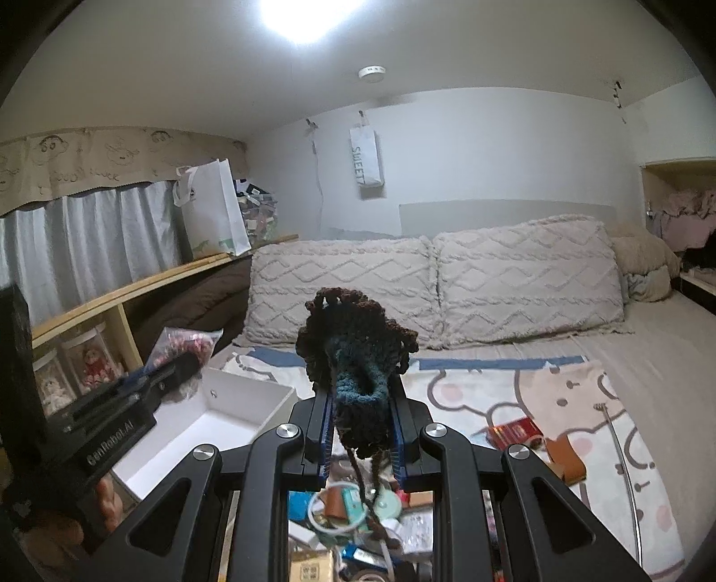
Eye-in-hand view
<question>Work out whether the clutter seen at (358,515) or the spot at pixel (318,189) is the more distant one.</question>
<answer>the spot at pixel (318,189)</answer>
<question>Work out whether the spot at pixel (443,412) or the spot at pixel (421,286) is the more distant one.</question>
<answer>the spot at pixel (421,286)</answer>
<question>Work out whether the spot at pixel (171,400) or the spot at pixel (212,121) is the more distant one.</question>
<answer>the spot at pixel (212,121)</answer>
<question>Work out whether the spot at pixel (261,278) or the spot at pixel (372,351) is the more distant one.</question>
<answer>the spot at pixel (261,278)</answer>
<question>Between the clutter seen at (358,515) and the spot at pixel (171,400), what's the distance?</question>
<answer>approximately 0.261m</answer>
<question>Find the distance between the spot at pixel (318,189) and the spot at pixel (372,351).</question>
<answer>approximately 1.384m</answer>
